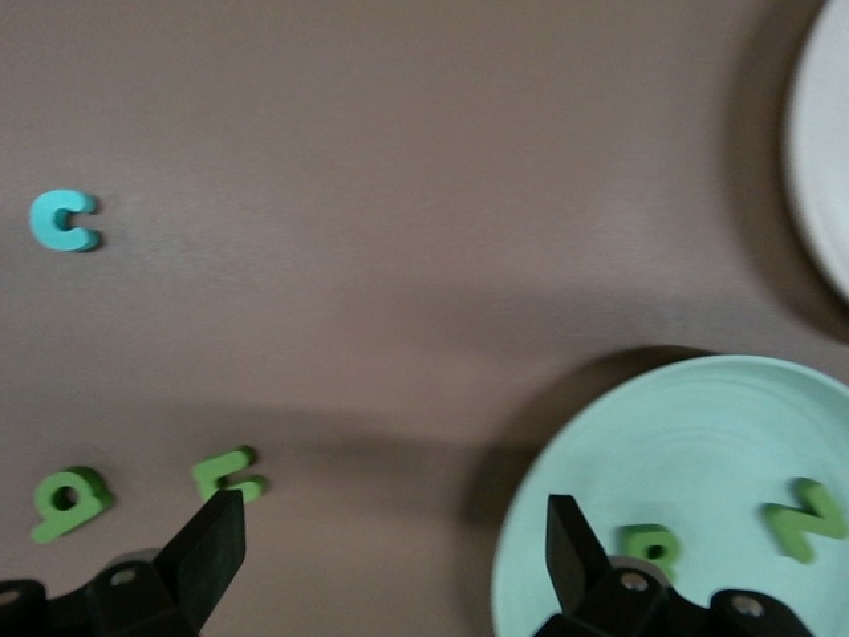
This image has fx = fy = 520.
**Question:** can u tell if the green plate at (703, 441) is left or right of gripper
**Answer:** right

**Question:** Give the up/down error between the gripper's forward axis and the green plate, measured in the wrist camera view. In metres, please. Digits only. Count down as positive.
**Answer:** -0.002

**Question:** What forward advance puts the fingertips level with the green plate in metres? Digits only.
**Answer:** 0.072

